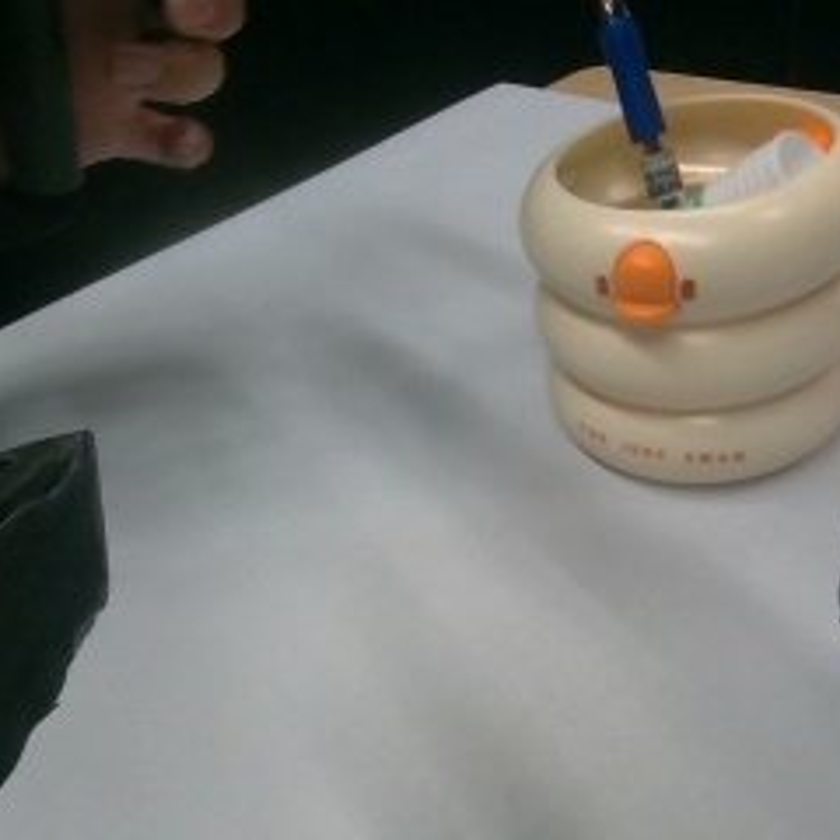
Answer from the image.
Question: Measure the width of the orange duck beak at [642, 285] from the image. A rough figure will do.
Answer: 0.02 m

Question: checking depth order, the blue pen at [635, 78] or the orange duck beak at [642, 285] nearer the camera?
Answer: The closer one is the orange duck beak.

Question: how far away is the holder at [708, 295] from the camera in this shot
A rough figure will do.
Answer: About 0.20 m from the camera.

